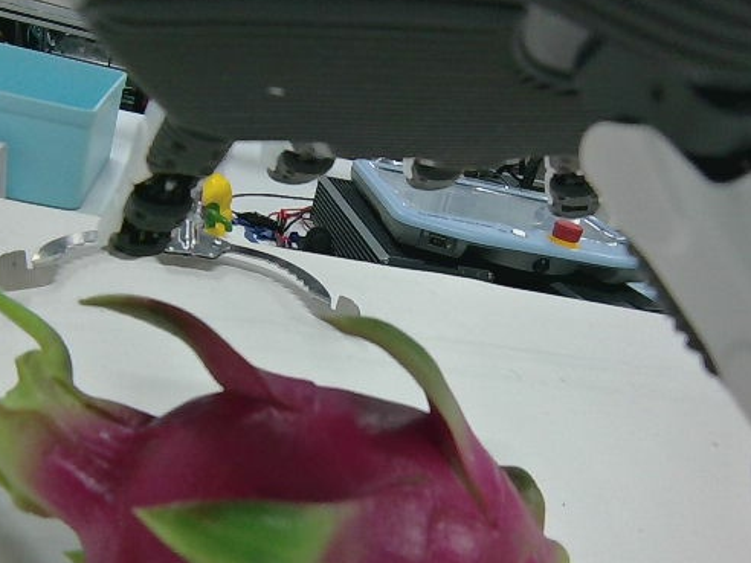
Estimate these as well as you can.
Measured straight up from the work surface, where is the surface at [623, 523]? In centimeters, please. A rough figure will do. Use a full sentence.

Measured up from the work surface, the surface at [623, 523] is at 0 centimeters.

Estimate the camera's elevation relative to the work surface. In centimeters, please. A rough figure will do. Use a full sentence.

The lens's height over the work surface is 19 centimeters.

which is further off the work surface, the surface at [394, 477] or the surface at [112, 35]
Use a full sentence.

Of the surface at [394, 477] and the surface at [112, 35], the surface at [112, 35] is higher.

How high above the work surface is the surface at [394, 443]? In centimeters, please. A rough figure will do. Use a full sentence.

Measured up from the work surface, the surface at [394, 443] is at 10 centimeters.

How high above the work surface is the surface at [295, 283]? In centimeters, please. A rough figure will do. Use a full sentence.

The surface at [295, 283] is 0 centimeters above the work surface.

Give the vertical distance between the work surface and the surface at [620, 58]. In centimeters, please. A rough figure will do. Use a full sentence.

Relative to the work surface, the height of the surface at [620, 58] is 19 centimeters.

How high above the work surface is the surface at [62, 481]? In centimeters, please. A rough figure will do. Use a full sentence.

Relative to the work surface, the height of the surface at [62, 481] is 7 centimeters.

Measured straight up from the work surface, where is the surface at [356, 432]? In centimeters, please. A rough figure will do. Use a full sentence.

The surface at [356, 432] is 10 centimeters above the work surface.

